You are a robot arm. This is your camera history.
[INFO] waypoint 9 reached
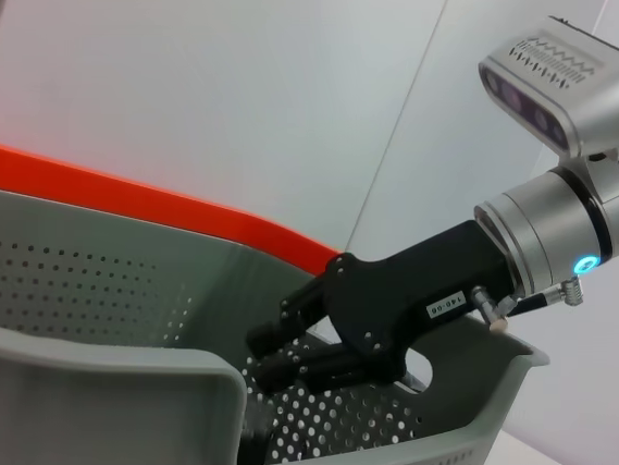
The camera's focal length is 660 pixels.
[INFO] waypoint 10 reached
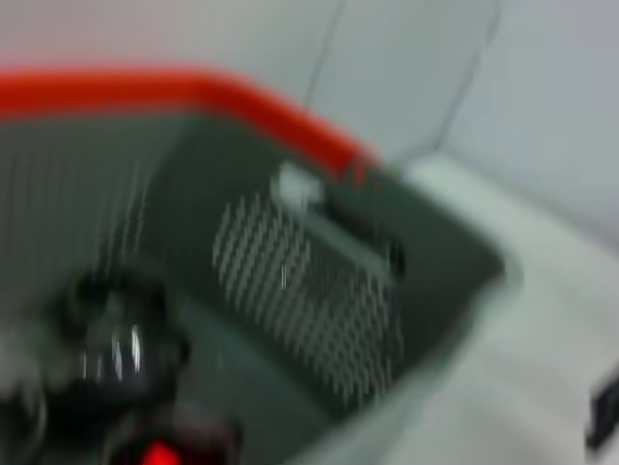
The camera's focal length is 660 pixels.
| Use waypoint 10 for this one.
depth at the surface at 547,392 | 583 mm |
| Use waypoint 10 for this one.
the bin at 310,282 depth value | 439 mm |
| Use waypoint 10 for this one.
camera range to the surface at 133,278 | 476 mm |
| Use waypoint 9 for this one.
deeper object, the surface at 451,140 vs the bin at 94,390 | the surface at 451,140 |
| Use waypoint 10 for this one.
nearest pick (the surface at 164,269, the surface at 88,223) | the surface at 88,223 |
